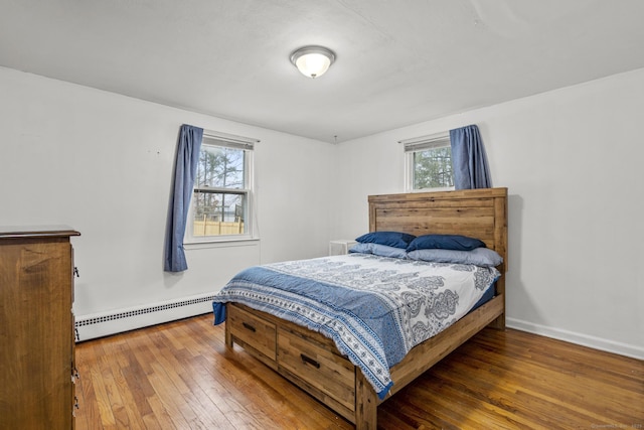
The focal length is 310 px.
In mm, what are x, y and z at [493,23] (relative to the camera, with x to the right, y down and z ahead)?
(1094, -1219, 1970)

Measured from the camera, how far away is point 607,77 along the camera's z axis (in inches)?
108

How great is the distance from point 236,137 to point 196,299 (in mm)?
2083

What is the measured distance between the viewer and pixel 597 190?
2801 mm

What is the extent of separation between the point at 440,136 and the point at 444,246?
152cm

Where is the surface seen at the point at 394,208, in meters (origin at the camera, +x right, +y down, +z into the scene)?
(0.97, -0.08, 4.09)

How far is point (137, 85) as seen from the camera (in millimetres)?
2904

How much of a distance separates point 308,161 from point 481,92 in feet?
8.52

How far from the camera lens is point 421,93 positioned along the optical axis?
3104 millimetres

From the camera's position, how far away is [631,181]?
8.68 ft

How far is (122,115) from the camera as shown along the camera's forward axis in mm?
3158

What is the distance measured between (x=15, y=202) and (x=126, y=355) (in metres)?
1.60

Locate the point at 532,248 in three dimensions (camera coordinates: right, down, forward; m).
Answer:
(2.15, 0.34, 3.16)

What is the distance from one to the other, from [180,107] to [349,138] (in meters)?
2.48

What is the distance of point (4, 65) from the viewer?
2562 mm

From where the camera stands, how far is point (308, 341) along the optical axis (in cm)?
198

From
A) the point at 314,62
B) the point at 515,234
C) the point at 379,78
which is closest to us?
the point at 314,62

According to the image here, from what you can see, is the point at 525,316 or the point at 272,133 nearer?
the point at 525,316

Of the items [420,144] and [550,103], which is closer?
[550,103]

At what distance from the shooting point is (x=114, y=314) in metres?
3.07

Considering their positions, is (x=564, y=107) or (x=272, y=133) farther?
(x=272, y=133)

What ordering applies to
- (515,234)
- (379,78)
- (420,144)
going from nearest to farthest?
1. (379,78)
2. (515,234)
3. (420,144)

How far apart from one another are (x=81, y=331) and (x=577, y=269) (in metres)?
4.70
